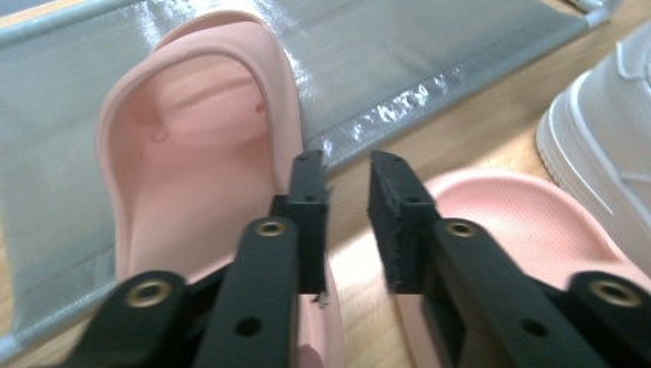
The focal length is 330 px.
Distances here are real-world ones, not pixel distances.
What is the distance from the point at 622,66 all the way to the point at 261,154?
190 millimetres

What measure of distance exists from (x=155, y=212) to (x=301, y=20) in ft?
0.637

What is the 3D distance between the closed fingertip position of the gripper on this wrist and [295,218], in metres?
0.031

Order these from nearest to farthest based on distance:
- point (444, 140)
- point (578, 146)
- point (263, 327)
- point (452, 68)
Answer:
point (263, 327) < point (578, 146) < point (444, 140) < point (452, 68)

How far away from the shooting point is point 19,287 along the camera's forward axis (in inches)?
6.95

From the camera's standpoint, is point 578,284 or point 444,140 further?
point 444,140

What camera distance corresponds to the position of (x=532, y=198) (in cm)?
16.0

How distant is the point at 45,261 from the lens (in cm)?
18.3

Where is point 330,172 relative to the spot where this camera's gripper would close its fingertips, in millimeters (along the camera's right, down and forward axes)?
(-1, -3, 101)

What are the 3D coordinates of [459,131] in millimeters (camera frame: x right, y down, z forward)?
(90, -36, 223)

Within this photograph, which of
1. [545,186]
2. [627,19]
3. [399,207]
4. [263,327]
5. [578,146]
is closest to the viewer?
[263,327]

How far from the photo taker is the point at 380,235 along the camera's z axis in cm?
10.0

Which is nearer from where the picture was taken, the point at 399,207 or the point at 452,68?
the point at 399,207

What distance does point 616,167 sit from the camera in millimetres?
161

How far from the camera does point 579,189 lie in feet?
0.609

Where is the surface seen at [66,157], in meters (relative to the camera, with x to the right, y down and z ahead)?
(-0.170, -0.018, 0.217)

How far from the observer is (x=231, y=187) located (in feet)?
0.651

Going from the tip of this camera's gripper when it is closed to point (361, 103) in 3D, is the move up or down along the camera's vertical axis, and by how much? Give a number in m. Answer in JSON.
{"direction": "up", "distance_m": 0.052}

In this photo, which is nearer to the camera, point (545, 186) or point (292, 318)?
point (292, 318)

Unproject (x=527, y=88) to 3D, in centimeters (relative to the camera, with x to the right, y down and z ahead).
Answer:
(14.7, -7.0, 24.1)

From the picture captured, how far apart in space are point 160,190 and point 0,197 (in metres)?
0.102

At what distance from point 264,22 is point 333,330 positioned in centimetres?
24.4

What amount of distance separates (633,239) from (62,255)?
0.983ft

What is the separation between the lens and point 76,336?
166 mm

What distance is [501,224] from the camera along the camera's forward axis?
0.555ft

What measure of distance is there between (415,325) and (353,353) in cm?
3.3

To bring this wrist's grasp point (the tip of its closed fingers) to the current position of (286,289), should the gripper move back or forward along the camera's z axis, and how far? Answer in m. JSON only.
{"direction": "back", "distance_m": 0.049}
